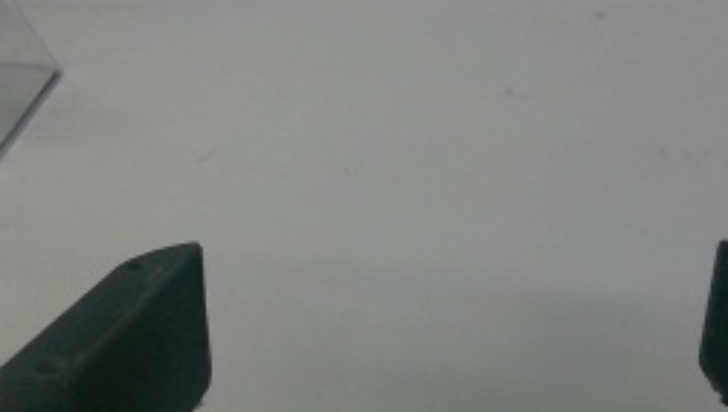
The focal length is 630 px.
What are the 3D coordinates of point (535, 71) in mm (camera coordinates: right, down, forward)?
(59, -46, 217)

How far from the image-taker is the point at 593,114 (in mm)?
200

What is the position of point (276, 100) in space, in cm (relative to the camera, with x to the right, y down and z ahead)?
(-3.0, -3.7, 22.8)

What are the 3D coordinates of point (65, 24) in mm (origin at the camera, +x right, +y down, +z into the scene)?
(-128, -78, 281)

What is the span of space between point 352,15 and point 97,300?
19.5cm

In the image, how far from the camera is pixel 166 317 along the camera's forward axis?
8.2 centimetres

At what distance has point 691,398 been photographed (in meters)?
0.141

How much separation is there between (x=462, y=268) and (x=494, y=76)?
0.257 ft

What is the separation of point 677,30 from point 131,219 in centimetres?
19.5

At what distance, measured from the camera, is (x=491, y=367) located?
15.4 centimetres

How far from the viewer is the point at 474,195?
18.8cm

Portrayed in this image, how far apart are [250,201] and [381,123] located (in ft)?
0.166

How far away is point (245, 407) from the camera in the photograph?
0.158 metres

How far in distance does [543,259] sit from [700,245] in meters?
0.042

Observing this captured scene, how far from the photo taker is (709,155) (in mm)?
183

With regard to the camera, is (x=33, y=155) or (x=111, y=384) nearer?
(x=111, y=384)

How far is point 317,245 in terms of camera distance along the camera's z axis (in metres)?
0.186

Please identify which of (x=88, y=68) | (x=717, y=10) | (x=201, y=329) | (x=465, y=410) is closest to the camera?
(x=201, y=329)

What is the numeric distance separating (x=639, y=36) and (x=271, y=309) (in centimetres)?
15.7

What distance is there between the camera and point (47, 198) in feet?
0.711

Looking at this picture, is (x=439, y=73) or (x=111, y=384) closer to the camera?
(x=111, y=384)

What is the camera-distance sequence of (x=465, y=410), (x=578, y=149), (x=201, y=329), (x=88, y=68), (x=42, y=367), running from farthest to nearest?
(x=88, y=68)
(x=578, y=149)
(x=465, y=410)
(x=201, y=329)
(x=42, y=367)

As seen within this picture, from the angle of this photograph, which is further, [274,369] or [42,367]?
[274,369]
